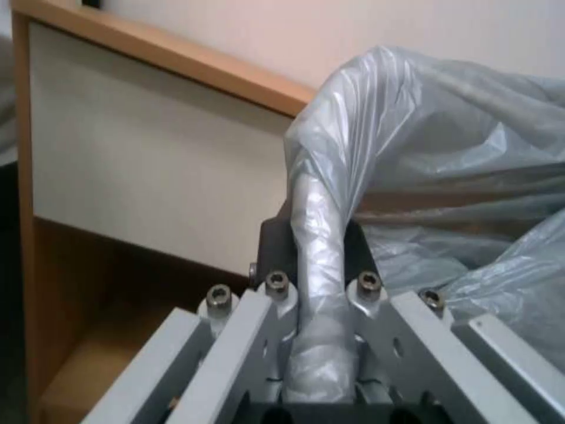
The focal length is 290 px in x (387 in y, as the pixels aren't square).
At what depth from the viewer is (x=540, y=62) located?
592 mm

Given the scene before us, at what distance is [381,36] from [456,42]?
0.16m

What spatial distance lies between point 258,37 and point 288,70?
76 mm

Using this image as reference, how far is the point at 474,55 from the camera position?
586mm

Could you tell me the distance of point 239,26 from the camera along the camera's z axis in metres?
0.56

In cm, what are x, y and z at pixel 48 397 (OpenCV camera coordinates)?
(-33.7, 20.0, 40.8)

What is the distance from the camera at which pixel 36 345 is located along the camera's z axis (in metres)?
0.37

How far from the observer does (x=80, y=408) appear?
0.41 metres

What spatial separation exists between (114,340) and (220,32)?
1.550 ft

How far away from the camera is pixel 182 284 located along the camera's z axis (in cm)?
65.7

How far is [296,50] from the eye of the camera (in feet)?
1.89

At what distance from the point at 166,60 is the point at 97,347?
43.1 centimetres

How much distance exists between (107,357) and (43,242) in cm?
20.6

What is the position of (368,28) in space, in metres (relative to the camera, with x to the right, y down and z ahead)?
(0.171, -0.276, 0.571)

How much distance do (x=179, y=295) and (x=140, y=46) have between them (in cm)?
48.7

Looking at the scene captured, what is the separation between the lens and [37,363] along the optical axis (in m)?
0.38

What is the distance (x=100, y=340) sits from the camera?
49.2 centimetres

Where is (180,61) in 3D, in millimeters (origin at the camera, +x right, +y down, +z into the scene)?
(-78, -87, 220)
